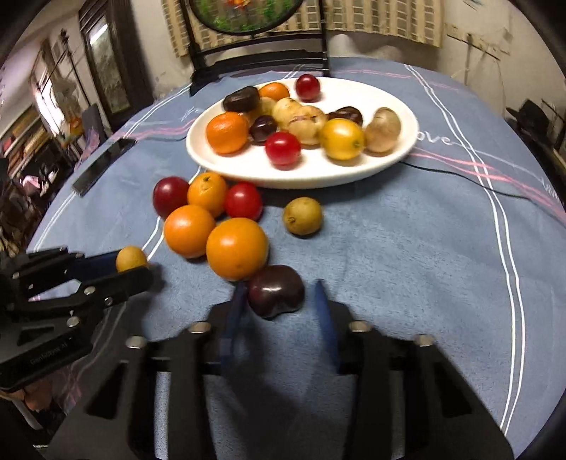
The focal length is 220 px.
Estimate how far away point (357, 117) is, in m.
0.194
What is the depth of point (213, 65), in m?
0.446
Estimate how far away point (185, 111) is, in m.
0.360
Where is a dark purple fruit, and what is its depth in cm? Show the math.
Location: (275, 290)
Opposite edges: (247, 299), (303, 281)
Span in pixels = sqrt((303 - 247)^2 + (299 - 281)^2) = 59 px
True span ≈ 3.1 cm
Depth = focal length * true span / span in pixels = 220 * 3.1 / 59 = 11.6 cm
